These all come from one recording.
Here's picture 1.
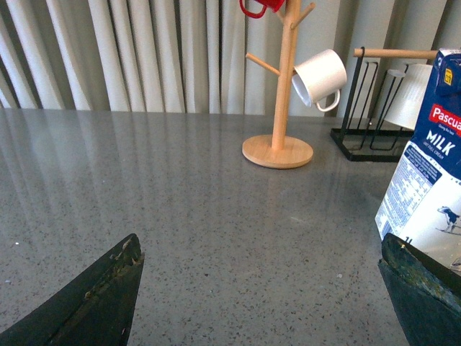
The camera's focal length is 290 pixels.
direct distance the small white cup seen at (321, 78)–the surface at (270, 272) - 29.8 cm
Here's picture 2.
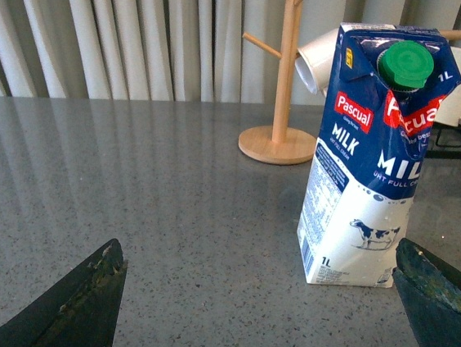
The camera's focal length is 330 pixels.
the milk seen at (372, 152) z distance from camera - 21.1 cm
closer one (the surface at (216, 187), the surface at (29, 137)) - the surface at (216, 187)
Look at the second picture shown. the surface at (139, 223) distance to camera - 34.5 cm
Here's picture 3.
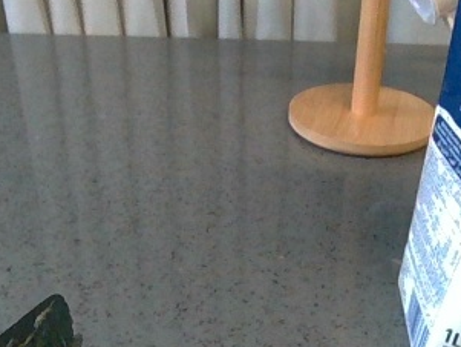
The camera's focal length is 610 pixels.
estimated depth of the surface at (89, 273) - 34.6 cm
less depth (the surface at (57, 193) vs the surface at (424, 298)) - the surface at (424, 298)
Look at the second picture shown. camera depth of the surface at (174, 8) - 61.6 cm
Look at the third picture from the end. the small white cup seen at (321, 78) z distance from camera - 43.0 cm
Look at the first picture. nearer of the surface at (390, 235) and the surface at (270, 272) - the surface at (390, 235)
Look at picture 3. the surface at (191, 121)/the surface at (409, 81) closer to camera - the surface at (191, 121)
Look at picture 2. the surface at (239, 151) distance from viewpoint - 51.1 cm
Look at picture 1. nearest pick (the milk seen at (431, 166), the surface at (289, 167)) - the milk seen at (431, 166)
